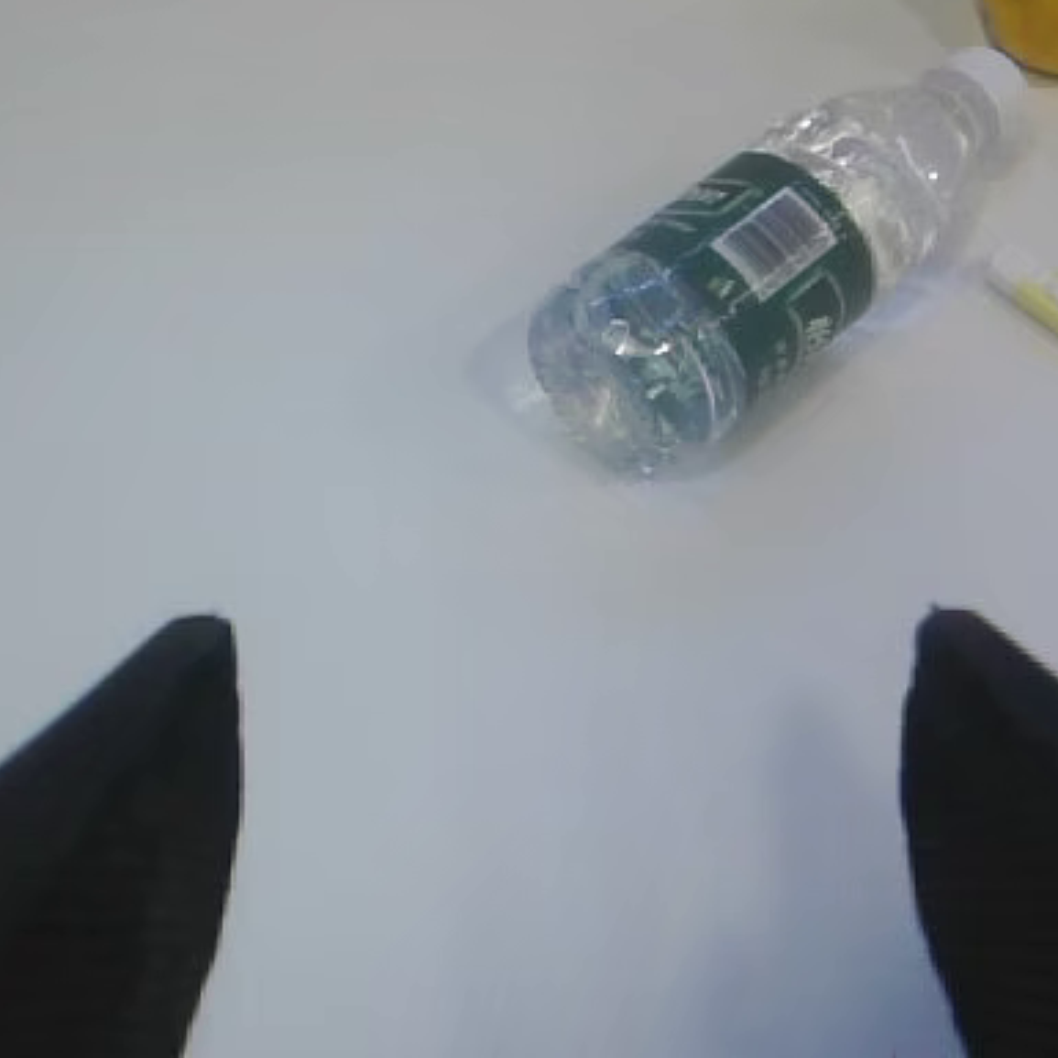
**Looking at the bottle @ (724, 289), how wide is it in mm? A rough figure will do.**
~57mm

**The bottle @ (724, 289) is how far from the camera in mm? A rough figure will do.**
~348mm

